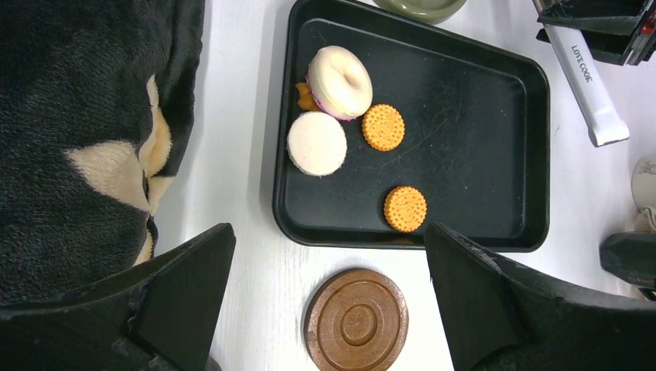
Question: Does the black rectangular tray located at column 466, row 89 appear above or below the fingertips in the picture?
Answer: above

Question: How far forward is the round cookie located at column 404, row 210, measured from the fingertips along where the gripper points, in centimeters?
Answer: 12.1

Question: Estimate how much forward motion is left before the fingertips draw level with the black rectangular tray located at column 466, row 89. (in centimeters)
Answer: 26.6

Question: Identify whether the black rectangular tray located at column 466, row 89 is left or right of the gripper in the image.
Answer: right

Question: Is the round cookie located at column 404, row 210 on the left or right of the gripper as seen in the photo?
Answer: right

